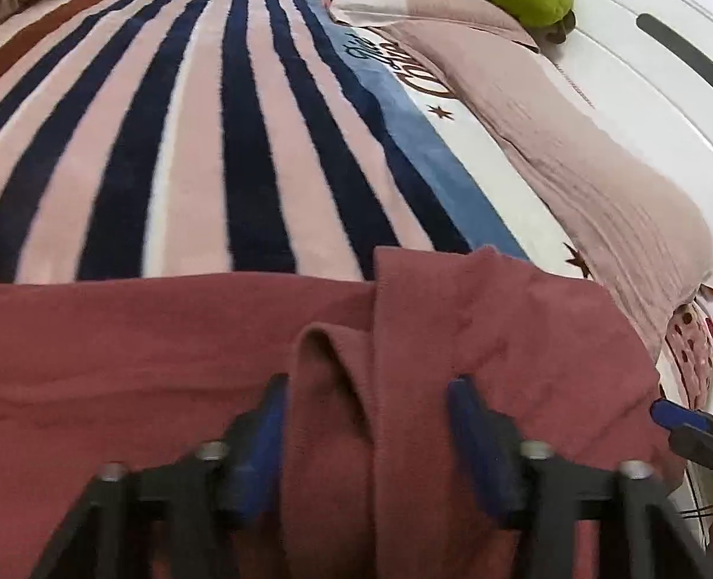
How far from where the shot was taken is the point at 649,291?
0.822ft

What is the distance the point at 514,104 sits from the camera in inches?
15.68

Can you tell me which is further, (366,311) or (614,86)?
(614,86)

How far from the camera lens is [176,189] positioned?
16.9cm

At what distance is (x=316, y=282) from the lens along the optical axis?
0.475ft

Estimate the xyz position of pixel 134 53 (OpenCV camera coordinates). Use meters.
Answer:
(-0.223, -0.232, 0.246)

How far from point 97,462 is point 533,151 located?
45.8cm

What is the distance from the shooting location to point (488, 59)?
1.502 feet

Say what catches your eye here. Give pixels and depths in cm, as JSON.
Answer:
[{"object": "striped blanket", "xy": [190, 118], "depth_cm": 21.0}]

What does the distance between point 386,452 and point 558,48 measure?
3.159ft

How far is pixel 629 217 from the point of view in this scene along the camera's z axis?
282mm

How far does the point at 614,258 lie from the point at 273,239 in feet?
1.012

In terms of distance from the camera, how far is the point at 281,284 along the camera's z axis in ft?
0.445

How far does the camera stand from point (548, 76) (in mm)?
539

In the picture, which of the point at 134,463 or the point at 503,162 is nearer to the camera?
the point at 134,463

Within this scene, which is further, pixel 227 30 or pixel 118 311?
pixel 227 30

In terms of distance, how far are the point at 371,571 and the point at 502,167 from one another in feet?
1.271

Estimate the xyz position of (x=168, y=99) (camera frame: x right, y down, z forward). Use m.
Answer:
(-0.144, -0.142, 0.215)
